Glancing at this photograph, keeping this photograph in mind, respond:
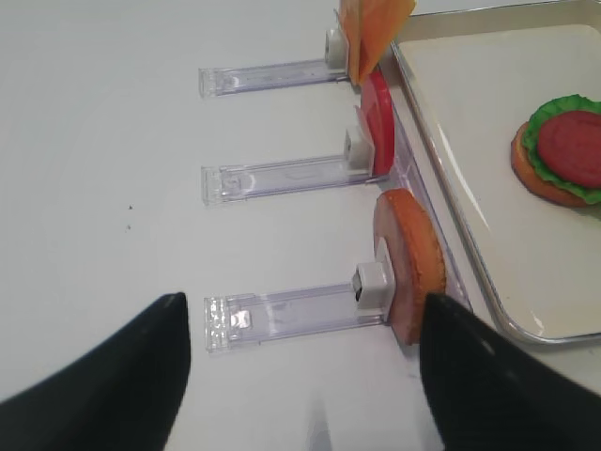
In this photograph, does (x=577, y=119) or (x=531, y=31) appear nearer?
(x=577, y=119)

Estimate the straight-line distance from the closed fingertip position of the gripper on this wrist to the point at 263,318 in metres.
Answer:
0.221

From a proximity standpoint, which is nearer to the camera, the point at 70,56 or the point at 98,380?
the point at 98,380

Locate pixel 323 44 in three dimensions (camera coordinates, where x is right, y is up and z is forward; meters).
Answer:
(0.025, 0.179, 0.518)

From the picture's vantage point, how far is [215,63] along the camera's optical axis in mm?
508

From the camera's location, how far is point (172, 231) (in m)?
0.384

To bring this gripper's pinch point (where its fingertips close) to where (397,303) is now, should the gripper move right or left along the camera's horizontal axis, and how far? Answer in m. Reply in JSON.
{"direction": "right", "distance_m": 0.059}

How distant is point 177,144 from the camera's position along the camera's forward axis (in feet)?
1.449

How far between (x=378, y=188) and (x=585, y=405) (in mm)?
324

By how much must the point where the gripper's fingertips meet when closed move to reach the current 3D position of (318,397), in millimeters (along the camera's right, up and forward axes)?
(10, -96, 176)

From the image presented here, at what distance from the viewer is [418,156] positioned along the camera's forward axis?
1.313 feet

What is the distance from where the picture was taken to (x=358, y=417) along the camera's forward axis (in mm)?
288

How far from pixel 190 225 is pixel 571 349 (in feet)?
0.953

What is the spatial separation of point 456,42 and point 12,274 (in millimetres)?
472

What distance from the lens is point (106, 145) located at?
1.469 feet

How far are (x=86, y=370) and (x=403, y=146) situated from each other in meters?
0.348

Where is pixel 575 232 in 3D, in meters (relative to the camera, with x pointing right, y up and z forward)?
(0.204, -0.021, 0.346)

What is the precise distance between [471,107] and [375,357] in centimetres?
25.5

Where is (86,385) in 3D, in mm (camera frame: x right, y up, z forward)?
(-35, -29, 75)

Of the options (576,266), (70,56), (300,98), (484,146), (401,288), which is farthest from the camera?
(70,56)

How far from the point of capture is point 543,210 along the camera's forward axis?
1.181ft

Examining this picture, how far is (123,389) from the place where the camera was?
8.3cm

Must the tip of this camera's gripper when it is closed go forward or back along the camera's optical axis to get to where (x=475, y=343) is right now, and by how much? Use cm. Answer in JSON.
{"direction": "back", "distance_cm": 3.0}

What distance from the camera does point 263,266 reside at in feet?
1.172

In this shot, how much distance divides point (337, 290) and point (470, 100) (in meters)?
0.233

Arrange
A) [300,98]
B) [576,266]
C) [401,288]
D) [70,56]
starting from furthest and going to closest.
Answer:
[70,56] → [300,98] → [576,266] → [401,288]
